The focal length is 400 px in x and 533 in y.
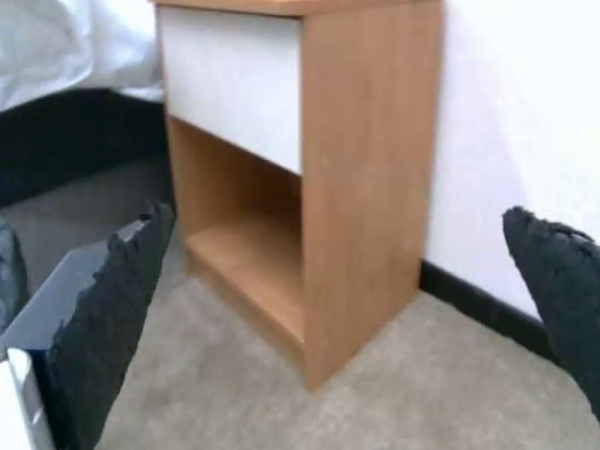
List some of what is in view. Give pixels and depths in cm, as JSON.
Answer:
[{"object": "nightstand", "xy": [305, 155], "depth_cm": 52.1}]

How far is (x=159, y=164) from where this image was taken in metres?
1.01

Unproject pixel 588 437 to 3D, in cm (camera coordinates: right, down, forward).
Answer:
(41.5, 22.9, 56.7)

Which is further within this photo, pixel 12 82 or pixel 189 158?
pixel 189 158

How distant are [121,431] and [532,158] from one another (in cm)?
70.3

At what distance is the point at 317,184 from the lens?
0.55 meters

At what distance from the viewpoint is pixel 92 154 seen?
2.594ft

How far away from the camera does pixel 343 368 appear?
681 millimetres

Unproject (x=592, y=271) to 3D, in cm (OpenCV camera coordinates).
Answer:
(6.4, 0.8, 8.6)

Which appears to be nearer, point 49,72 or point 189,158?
point 49,72

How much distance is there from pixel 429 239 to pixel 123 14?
2.219 feet

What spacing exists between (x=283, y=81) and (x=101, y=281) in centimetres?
44.9

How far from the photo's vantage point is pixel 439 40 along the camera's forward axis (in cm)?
66.8

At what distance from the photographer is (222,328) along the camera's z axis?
758mm

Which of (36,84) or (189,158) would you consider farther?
(189,158)

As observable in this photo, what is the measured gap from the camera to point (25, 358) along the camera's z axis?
72 millimetres

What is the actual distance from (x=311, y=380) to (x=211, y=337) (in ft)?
0.69

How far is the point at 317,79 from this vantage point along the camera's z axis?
502mm
